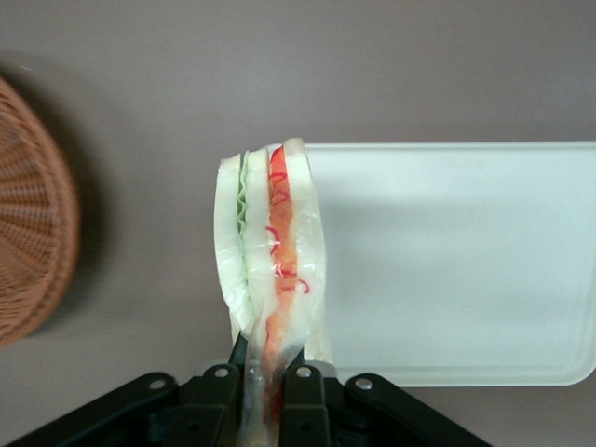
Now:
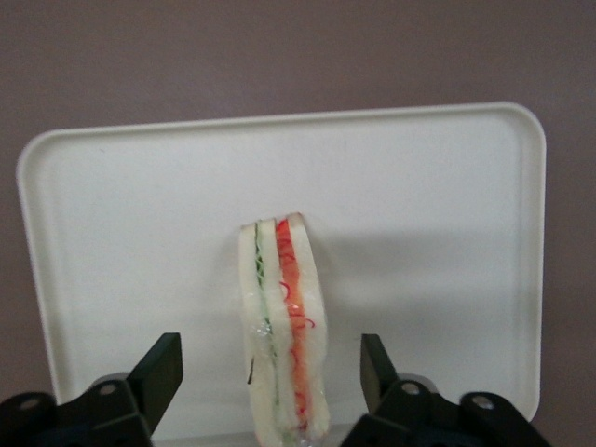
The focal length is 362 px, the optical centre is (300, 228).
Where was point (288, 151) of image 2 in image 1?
[440, 170]
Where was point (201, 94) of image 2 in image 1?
[382, 124]
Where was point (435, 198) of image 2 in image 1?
[543, 211]
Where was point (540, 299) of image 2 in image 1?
out of view
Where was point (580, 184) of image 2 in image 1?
out of view
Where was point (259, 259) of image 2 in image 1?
moved
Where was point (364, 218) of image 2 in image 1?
[488, 222]
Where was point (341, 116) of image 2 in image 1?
[483, 147]
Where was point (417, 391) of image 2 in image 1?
on the gripper
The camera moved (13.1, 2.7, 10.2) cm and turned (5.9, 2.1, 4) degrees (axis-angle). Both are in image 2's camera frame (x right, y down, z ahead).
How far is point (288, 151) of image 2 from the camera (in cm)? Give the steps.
Match in image 1: (440, 170)
Lens distortion: small
Corrected for the turn = (440, 170) rotated by (-5.9, -2.1, -4) degrees = (420, 199)
Parallax in x = 420 − 288 = 132 px
Pixels from centre = 420 − 300 = 120 px
Depth = (focal length × move right − pixels from centre × move ahead) ÷ parallax = (362 × 13.1 − 120 × 10.2) ÷ 132 = (4742.2 − 1224) ÷ 132 = 3518.2 ÷ 132 = 26.7 cm
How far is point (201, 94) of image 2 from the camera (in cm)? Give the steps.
Match in image 1: (382, 124)
Lens distortion: small
Corrected for the turn = (382, 124) rotated by (-5.9, -2.1, -4) degrees = (360, 159)
Parallax in x = 360 − 201 = 159 px
Pixels from centre = 360 − 300 = 60 px
Depth = (focal length × move right − pixels from centre × move ahead) ÷ parallax = (362 × 13.1 − 60 × 10.2) ÷ 159 = (4742.2 − 612) ÷ 159 = 4130.2 ÷ 159 = 26.0 cm
